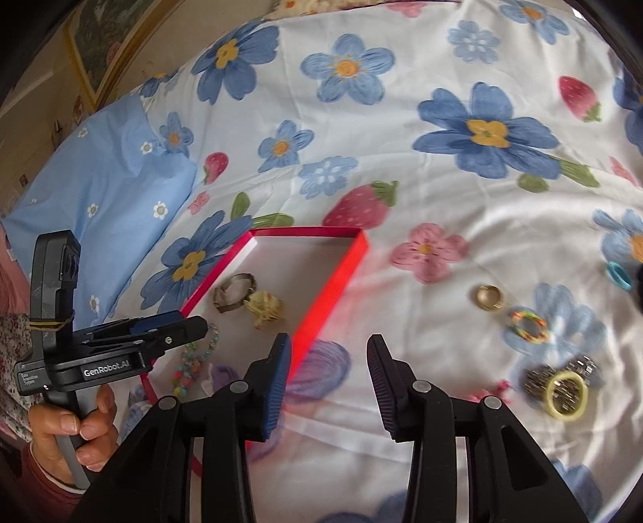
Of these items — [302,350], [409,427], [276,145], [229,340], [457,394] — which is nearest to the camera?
[409,427]

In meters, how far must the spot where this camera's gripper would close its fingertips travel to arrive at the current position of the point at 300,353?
0.081

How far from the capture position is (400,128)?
1.314ft

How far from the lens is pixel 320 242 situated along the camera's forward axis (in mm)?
311

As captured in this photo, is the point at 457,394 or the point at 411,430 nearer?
the point at 411,430

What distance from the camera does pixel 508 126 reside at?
11.50 inches

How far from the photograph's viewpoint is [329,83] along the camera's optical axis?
383mm

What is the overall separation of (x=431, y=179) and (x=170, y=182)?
2.175ft

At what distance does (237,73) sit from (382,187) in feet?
1.464

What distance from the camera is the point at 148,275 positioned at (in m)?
0.463

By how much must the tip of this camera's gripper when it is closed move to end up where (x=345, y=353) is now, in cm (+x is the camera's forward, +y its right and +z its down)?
(6.9, 1.5, 2.9)

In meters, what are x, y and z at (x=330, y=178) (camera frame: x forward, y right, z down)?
(0.413, 0.008, -0.170)

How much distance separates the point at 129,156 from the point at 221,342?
78.3cm

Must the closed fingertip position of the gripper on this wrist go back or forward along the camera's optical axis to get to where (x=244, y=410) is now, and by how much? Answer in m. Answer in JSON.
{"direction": "back", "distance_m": 0.061}

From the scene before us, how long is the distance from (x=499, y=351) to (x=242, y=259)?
354 millimetres

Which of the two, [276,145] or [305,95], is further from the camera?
[276,145]

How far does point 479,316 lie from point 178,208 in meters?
0.742

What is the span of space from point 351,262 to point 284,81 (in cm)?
43.8

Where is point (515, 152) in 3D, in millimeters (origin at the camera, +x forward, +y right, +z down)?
(275, 309, -199)

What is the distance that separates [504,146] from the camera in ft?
0.961

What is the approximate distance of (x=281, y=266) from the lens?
1.038ft

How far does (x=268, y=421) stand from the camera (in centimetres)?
6.7

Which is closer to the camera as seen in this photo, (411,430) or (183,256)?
(411,430)

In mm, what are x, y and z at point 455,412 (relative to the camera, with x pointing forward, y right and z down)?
(65, 43, 46)

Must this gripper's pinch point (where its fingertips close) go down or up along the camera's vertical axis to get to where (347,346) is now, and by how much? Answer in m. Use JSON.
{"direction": "down", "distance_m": 0.024}

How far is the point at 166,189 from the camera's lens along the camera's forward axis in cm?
56.3

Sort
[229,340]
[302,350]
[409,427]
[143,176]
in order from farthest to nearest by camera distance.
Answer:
[143,176]
[229,340]
[302,350]
[409,427]
